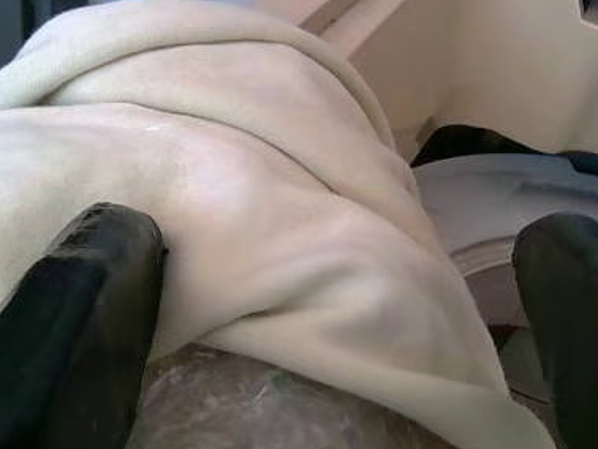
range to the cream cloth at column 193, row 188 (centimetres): 10.6
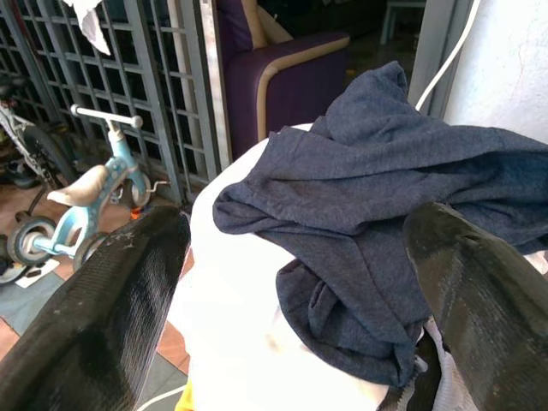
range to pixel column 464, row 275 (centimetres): 7.2
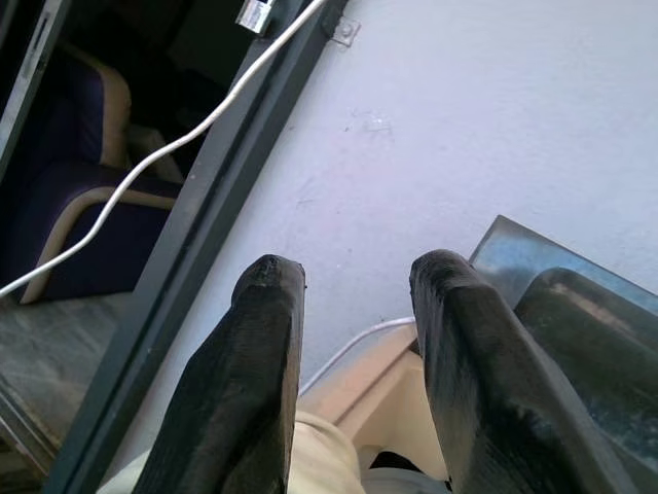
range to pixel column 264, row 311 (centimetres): 6.9
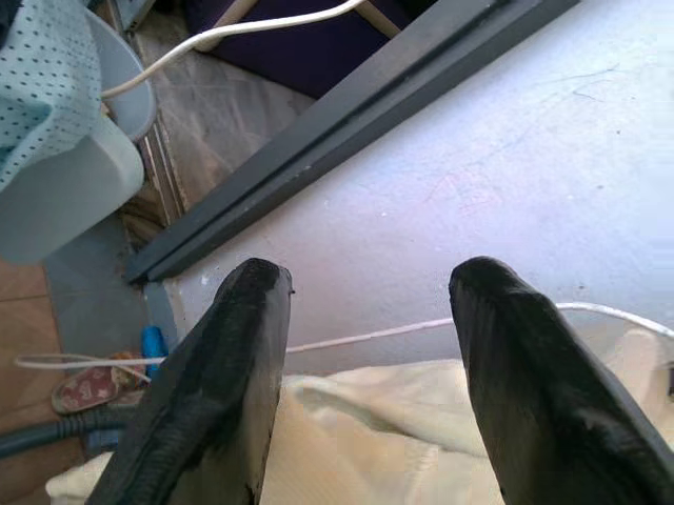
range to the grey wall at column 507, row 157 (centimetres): 49.1
